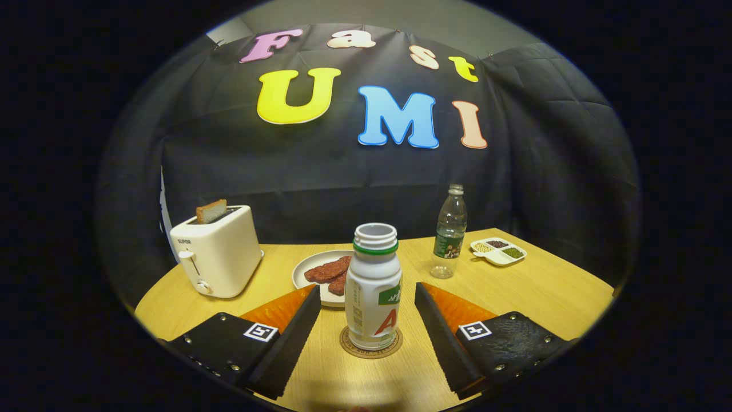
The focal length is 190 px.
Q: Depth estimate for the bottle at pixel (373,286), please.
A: ~5.3 in
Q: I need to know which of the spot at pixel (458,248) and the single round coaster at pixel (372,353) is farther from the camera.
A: The spot at pixel (458,248)
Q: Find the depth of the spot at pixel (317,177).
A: ~22.1 in
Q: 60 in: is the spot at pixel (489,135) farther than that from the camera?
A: Nope
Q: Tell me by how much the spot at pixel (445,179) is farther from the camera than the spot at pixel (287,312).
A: ~24.2 in
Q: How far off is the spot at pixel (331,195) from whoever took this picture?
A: ~23.1 in
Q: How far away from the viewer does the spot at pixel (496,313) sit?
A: ~8.8 in
